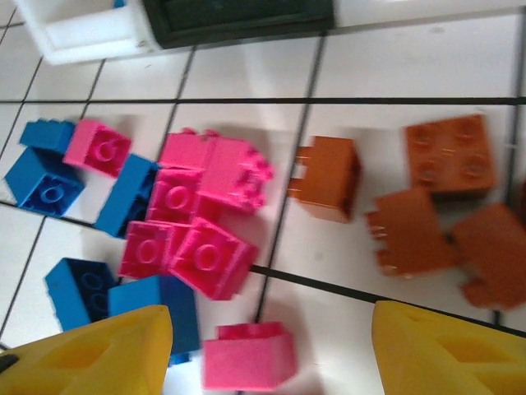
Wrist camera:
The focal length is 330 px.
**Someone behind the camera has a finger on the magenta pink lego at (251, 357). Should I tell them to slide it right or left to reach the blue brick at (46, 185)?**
left

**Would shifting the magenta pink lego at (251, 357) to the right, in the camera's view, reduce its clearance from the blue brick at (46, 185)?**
no

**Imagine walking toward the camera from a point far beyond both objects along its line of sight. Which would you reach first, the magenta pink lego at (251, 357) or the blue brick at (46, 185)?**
the blue brick

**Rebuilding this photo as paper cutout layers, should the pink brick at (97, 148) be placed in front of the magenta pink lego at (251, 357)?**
no

